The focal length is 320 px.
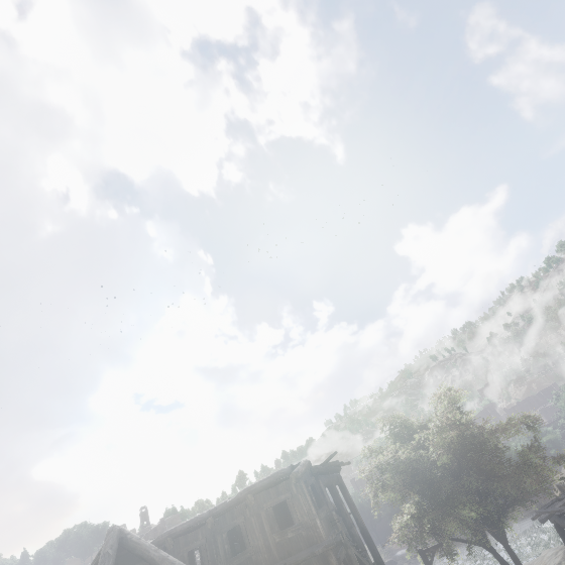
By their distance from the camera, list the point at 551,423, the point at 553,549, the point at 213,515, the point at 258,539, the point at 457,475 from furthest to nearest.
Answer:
the point at 551,423 → the point at 553,549 → the point at 457,475 → the point at 213,515 → the point at 258,539

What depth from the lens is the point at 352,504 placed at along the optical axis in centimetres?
1803

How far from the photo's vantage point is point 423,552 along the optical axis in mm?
19015

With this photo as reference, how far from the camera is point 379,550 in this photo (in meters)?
53.6

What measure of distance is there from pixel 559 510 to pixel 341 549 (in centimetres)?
1201

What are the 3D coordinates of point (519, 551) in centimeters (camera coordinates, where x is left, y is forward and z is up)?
(-2820, 3812, -3232)

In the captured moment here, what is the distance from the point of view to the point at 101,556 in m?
9.50

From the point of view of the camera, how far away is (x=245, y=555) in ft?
42.5

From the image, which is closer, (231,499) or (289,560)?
(289,560)

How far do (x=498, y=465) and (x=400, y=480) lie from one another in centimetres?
645

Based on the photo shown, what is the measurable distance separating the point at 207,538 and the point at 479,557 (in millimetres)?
44991

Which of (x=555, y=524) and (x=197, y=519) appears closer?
(x=197, y=519)

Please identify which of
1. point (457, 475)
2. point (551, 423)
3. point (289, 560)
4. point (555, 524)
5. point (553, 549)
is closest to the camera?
point (289, 560)

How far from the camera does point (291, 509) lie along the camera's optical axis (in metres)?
13.2

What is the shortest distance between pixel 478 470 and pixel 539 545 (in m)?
28.2

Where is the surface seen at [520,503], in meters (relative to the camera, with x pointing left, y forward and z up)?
(-14.85, 20.06, -13.98)

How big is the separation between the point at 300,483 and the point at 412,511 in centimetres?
1842

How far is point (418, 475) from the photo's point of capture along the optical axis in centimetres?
2112

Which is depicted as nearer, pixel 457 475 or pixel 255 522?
pixel 255 522

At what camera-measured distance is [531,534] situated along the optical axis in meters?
40.6

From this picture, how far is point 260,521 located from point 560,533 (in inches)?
701

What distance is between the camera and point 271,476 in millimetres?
14043

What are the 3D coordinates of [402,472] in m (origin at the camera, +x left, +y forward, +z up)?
(-7.93, 21.25, -12.76)
